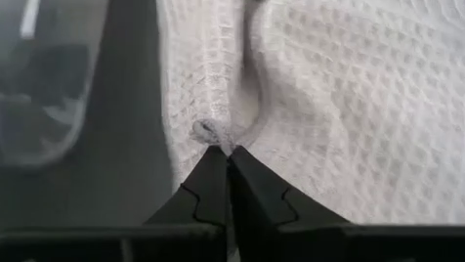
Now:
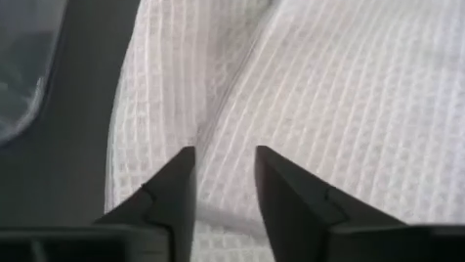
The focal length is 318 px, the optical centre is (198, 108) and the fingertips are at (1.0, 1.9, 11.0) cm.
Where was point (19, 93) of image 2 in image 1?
[59, 111]
